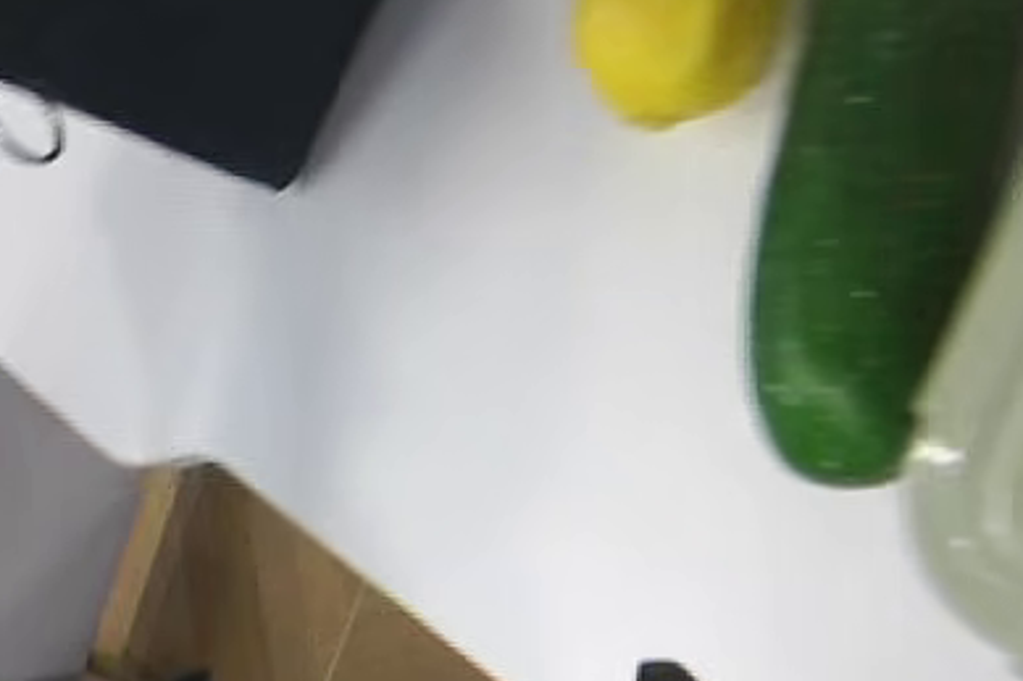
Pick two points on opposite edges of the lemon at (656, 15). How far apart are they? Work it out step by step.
True size ≈ 4.6 cm
Endpoints: (574, 15), (785, 15)
Apparent size = 785 − 574 = 211 px
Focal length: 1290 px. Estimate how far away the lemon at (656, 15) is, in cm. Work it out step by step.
Depth = focal length × true size ÷ apparent size = 1290 × 4.6 ÷ 211 = 28.1 cm
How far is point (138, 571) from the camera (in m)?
1.753
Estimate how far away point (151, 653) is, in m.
1.715
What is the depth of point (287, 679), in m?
1.522
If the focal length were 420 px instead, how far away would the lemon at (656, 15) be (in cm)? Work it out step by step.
Depth = focal length × true size ÷ apparent size = 420 × 4.6 ÷ 211 = 9.2 cm
